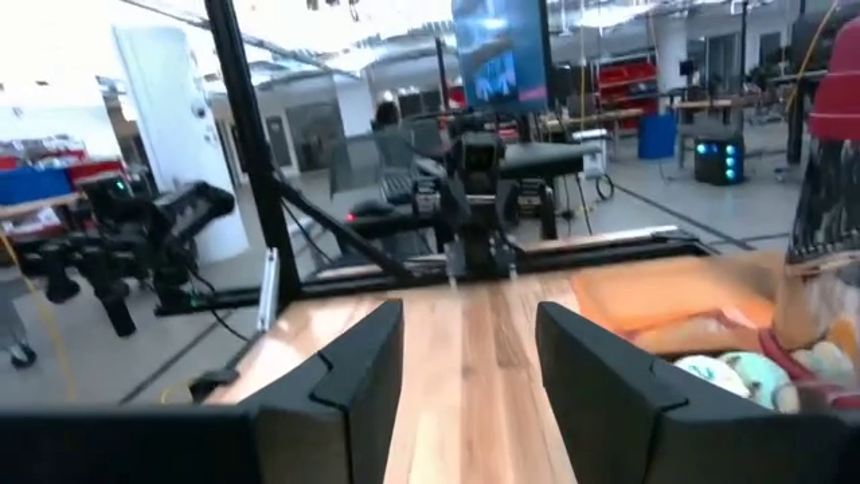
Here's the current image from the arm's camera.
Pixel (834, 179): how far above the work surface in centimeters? 21.6
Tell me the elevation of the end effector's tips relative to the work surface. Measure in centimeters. 25.4
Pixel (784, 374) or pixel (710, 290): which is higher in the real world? pixel (784, 374)
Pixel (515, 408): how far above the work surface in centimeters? 0.0
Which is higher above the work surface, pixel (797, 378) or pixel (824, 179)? pixel (824, 179)
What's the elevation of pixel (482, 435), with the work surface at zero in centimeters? 0.0
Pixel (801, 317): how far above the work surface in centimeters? 10.7
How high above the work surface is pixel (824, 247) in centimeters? 17.0
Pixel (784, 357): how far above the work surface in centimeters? 7.5
